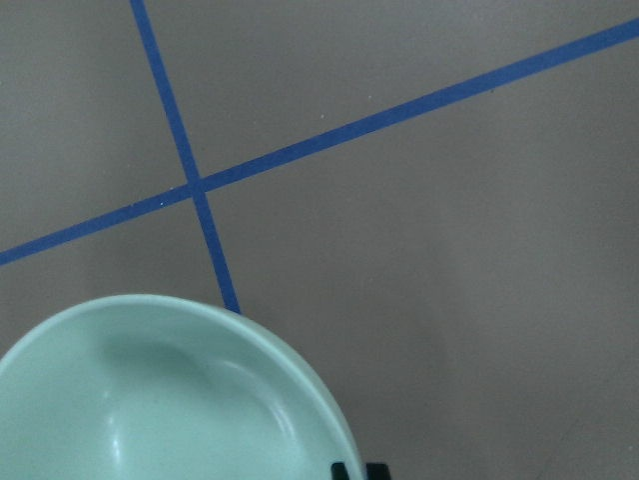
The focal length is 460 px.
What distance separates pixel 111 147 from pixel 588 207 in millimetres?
310

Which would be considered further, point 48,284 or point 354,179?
point 48,284

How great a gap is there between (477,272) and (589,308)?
0.209ft

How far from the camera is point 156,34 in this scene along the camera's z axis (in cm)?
31.5

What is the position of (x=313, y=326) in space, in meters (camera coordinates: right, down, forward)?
(-0.004, 0.057, 0.298)

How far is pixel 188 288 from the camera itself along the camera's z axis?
316 millimetres

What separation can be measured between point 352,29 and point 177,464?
0.26 metres

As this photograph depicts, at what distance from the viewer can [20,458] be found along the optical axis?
0.19m

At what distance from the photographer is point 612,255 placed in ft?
0.84

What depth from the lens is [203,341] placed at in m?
0.20

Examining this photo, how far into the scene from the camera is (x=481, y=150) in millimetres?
270

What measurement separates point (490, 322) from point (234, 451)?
163mm

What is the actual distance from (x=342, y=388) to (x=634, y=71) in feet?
0.81

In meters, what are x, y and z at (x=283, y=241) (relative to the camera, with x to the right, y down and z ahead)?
(-0.024, 0.002, 0.300)

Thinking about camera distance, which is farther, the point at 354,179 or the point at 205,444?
the point at 354,179

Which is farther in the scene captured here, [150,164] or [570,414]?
[150,164]

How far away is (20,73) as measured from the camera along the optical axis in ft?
1.12

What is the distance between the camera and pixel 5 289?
352 millimetres

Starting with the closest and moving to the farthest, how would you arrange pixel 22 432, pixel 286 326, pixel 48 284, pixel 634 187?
pixel 22 432, pixel 634 187, pixel 286 326, pixel 48 284

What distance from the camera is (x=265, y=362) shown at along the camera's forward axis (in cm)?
19.2

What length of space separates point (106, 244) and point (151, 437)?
0.17 meters

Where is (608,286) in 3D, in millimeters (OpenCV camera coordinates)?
(162, 27, 258)

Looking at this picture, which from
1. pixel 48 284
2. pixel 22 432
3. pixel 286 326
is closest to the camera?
pixel 22 432
